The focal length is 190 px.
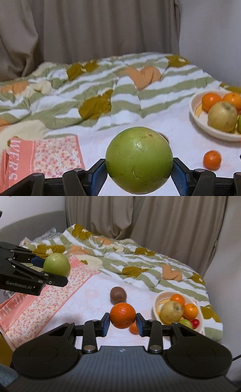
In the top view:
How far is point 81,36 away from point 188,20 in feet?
2.658

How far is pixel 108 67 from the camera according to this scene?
1186 millimetres

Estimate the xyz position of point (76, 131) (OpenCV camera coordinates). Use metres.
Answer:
(-0.177, 0.128, 0.723)

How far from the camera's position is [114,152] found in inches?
4.96

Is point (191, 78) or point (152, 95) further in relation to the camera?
point (191, 78)

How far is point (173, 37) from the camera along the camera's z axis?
4.850 feet

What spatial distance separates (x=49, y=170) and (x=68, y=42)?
4.001 ft

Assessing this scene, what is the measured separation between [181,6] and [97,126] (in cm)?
117.2

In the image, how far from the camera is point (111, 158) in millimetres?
126

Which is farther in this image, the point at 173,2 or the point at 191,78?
the point at 173,2

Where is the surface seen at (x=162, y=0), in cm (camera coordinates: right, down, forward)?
(31.9, -80.9, 138.1)

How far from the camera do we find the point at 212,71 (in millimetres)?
1201

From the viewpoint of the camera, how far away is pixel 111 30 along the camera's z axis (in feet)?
4.572

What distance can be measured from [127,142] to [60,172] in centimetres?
26.6

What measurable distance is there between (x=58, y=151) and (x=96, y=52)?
120.1 cm

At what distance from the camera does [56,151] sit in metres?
0.389

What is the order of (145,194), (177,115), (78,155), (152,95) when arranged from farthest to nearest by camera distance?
(152,95) > (177,115) > (78,155) > (145,194)

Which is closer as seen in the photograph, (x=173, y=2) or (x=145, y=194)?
(x=145, y=194)

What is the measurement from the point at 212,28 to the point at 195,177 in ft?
4.083

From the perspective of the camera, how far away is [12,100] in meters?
0.894

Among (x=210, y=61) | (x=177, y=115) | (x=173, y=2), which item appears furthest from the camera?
(x=173, y=2)

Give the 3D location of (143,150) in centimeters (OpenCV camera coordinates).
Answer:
(1.5, 3.4, 11.8)

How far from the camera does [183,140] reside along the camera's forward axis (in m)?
0.380
